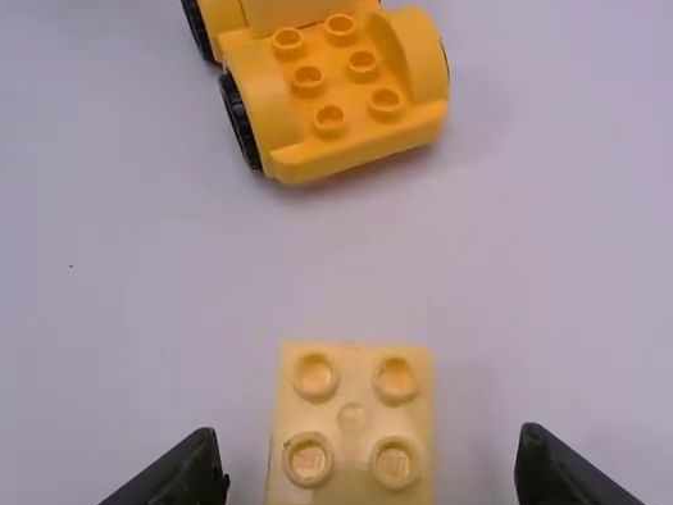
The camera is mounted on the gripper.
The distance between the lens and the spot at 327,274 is 14 centimeters.
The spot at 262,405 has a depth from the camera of 12 centimeters.
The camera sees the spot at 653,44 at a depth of 18 centimeters.
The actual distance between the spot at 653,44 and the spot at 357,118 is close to 13 centimeters.
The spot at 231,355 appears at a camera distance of 13 centimeters.
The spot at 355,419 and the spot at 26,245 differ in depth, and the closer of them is the spot at 355,419.
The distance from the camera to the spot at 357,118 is 13 centimeters.
